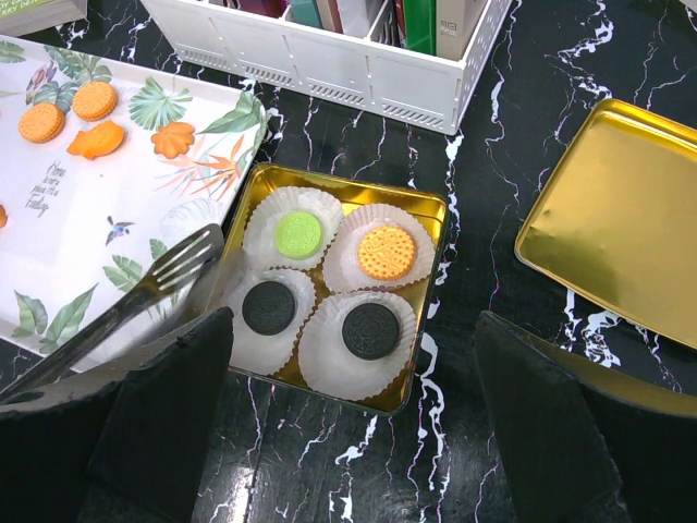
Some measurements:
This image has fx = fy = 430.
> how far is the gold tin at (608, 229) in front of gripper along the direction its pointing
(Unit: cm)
17.0 cm
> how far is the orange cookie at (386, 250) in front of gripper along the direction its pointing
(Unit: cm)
16.2 cm
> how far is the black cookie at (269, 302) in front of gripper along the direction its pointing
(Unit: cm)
12.9 cm
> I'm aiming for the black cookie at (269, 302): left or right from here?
left
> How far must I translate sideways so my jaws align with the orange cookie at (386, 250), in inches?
1.2 in right
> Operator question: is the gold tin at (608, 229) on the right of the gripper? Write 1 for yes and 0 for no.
1
